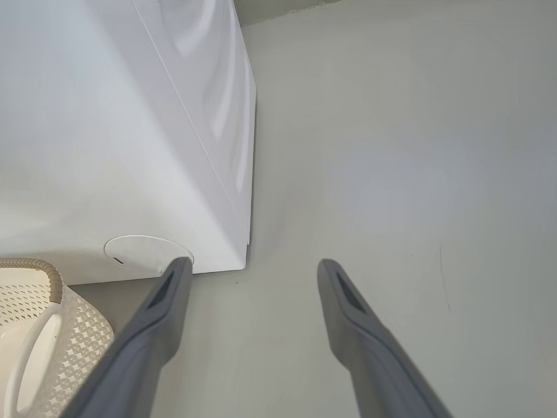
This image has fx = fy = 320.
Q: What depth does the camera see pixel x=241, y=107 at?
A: 46.2 cm
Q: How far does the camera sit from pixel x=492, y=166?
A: 42.3 cm
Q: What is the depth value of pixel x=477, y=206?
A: 39.6 cm
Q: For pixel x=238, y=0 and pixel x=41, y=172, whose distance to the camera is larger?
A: Pixel x=238, y=0
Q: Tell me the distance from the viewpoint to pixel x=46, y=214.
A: 28.5 cm
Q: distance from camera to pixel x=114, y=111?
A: 19.3 cm
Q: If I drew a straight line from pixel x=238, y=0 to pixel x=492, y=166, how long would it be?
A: 65.0 cm
